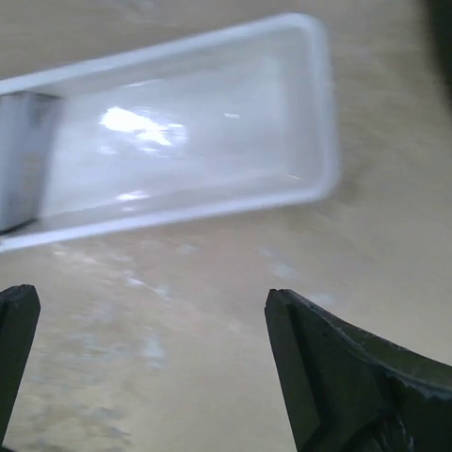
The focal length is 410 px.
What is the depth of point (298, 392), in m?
0.115
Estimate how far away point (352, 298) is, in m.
0.309
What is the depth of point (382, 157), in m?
0.283
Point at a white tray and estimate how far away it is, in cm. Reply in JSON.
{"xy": [195, 136], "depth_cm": 28.7}
